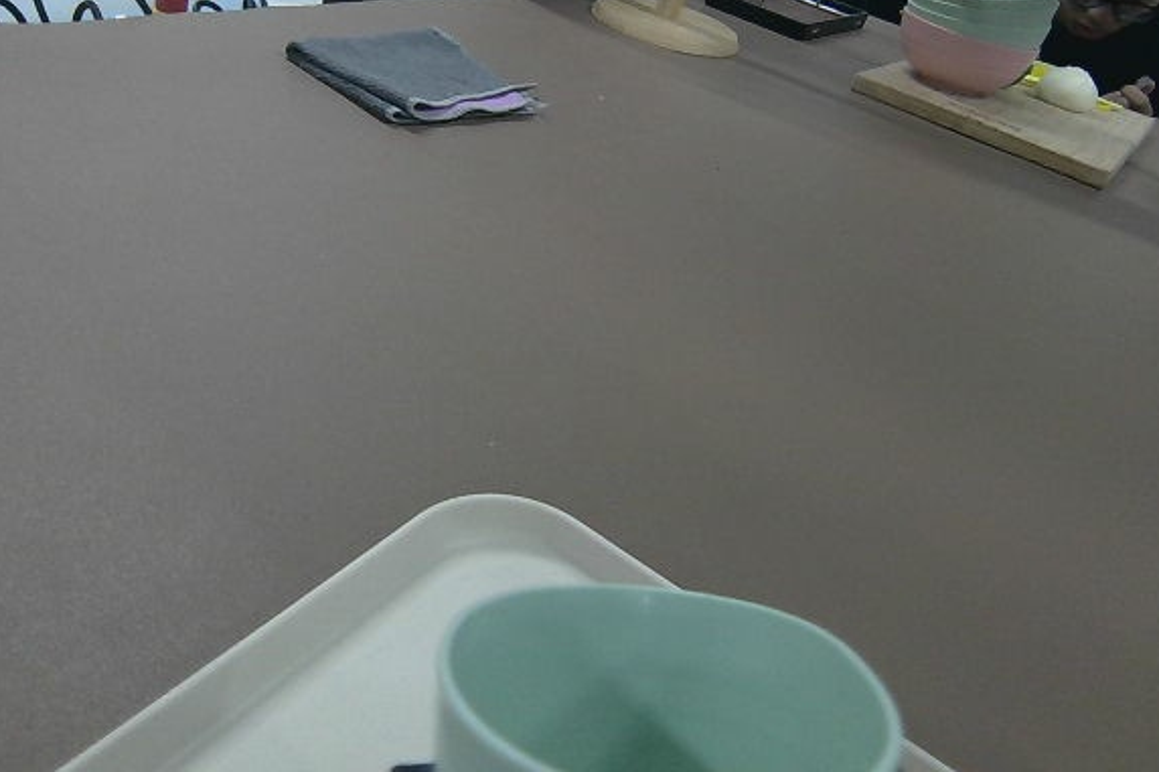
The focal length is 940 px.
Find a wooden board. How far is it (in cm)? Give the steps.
Pixel: (1089, 144)
Opposite edges: (854, 85), (1131, 153)
Size in the image = sqrt((1131 - 854)^2 + (153 - 85)^2) = 285 px
True size: about 26.0 cm
Distance from the camera = focal length * true size / size in the image = 940 * 26.0 / 285 = 85.8 cm
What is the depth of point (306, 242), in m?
0.416
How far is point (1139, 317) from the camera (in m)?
0.565
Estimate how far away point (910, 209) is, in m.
0.639
